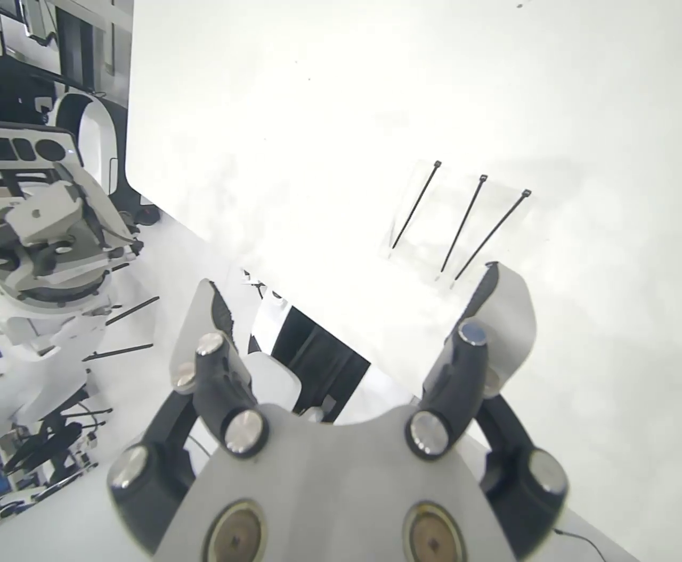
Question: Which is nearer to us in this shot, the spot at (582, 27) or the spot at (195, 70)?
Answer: That would be the spot at (582, 27).

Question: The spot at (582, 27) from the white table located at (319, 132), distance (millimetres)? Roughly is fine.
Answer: approx 228 mm

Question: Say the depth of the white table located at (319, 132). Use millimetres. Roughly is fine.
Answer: Close to 280 mm.

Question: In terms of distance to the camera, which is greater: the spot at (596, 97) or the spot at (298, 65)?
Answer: My answer is the spot at (298, 65).

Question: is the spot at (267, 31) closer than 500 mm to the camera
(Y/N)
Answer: Y.

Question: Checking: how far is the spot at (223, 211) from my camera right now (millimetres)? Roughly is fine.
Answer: It's 374 mm away.

